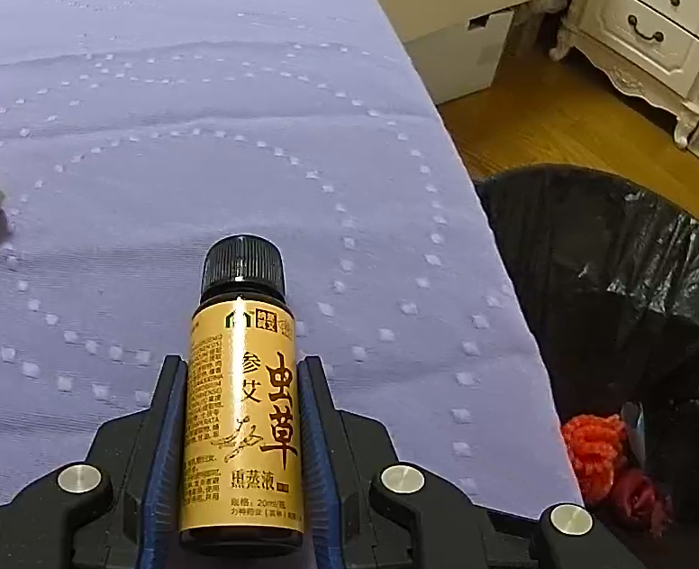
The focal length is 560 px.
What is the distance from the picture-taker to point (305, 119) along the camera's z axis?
0.630ft

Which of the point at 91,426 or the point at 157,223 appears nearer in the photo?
the point at 91,426

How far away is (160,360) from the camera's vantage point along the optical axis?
12.8 centimetres

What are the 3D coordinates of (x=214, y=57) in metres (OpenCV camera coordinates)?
(-0.053, -0.093, 0.210)

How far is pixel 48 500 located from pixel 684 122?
1843mm

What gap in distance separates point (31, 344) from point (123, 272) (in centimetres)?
3.2

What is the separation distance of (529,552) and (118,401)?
9.4 centimetres

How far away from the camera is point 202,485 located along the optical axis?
0.094m

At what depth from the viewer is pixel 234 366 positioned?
0.354 feet

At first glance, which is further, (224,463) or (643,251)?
(643,251)

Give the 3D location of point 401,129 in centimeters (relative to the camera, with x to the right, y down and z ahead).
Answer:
(2.0, -5.6, 19.8)

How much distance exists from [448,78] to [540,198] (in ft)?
3.467

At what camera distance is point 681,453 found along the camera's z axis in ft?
1.022

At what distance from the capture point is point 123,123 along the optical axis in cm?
17.7

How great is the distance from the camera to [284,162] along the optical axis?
0.176 meters

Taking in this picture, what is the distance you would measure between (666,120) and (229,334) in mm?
1905

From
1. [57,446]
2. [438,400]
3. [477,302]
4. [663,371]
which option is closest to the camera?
[57,446]

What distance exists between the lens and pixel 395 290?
153 mm

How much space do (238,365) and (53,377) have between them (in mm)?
50

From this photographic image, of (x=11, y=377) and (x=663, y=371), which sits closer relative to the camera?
(x=11, y=377)

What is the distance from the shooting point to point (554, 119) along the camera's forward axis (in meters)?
1.422

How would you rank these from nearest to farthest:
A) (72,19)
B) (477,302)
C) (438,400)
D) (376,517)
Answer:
(376,517) → (438,400) → (477,302) → (72,19)

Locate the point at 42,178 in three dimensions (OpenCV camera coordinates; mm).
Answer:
(-97, -33, 156)
